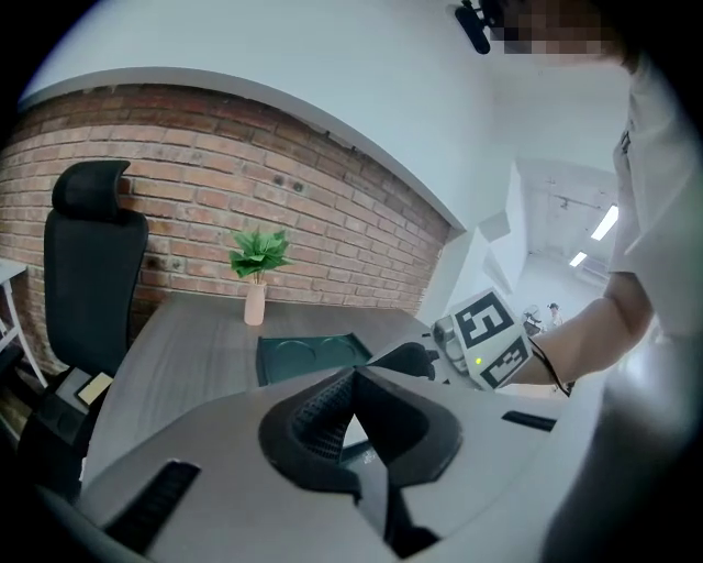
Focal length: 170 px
What distance separates point (480,316) from the camera (centimeters)? Reply in plain English.

14.5cm or so.

Work out how far point (422,298) is from the camera's viewpoint. Give it in centimeters. Reply in plain English.

The depth is 123.2cm.

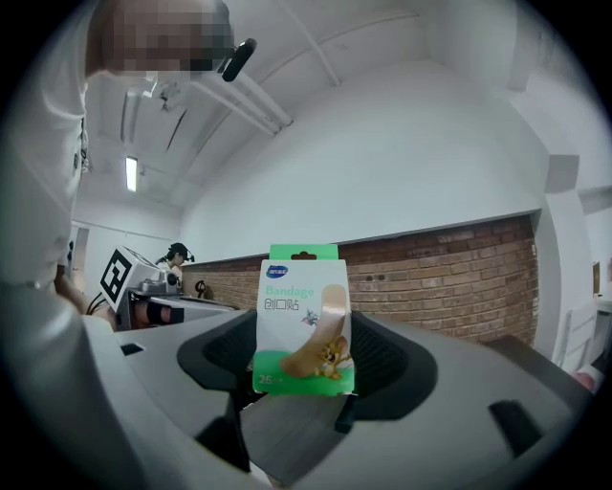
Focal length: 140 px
What distance separates point (191,294) from the camera (centimeters)? Reply in plain English.

247.8cm or so.

Work out how far point (424,258) is from the camera's viewpoint. Give it in centimeters. Reply in plain English.

The depth is 68.4cm.

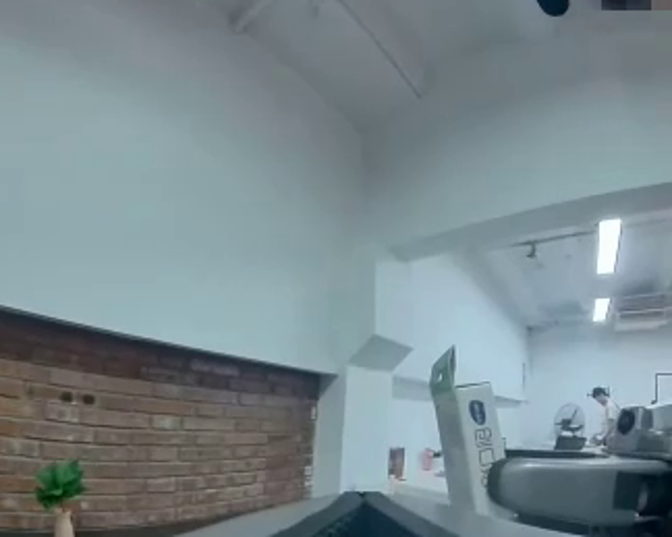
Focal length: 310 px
What distance separates point (571,372) from the camera (centimeters)? Reply in plain English.

478.2cm or so.

Work out how far point (270,488) is from the camera's viewpoint. Give it in centimeters. Reply in plain English.

The depth is 121.5cm.

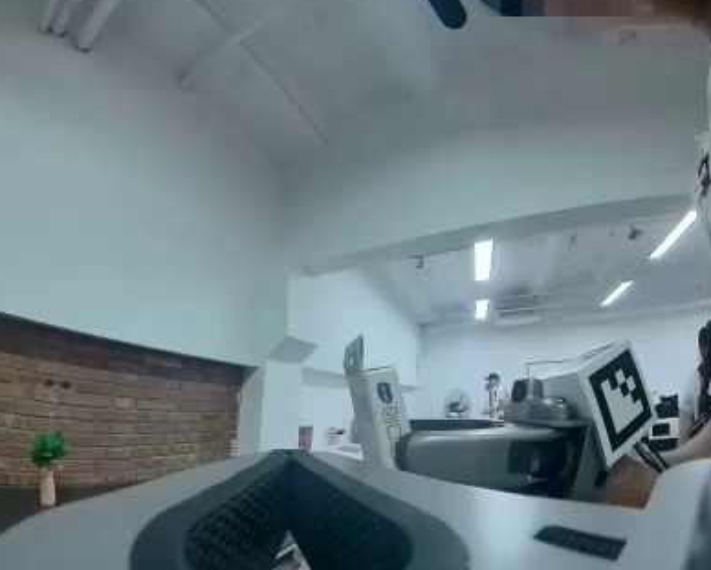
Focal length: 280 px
What distance separates point (339,283) from the camera (centimeters)? Reply in plain English.

317.4cm or so.

Work out how far point (530,226) is from the camera's viewpoint. Give it in centimeters. Reply in plain English.

The depth is 156.5cm.

